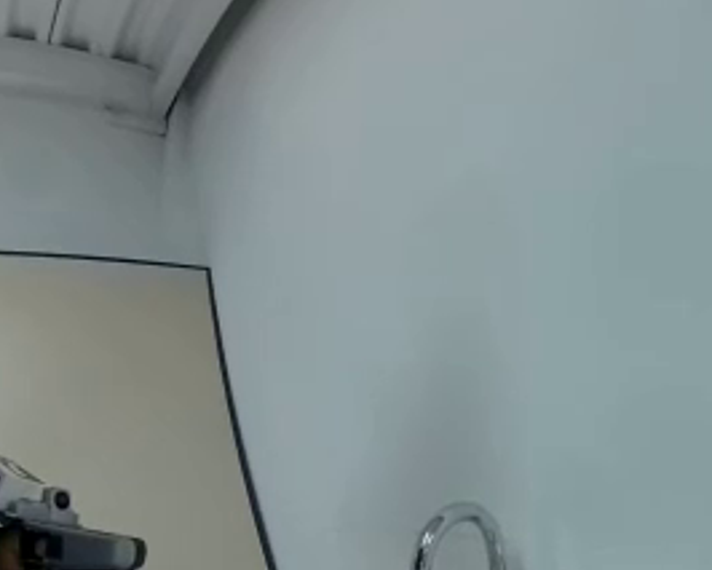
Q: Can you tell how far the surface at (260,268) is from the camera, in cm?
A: Around 113.4 centimeters.
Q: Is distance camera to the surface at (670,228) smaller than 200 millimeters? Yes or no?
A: No.
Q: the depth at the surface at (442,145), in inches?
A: Around 27.1 inches.
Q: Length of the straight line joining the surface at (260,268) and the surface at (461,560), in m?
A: Around 0.880 meters.
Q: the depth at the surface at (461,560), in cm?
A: Around 52.1 centimeters.
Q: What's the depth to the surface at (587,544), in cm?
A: Around 38.1 centimeters.
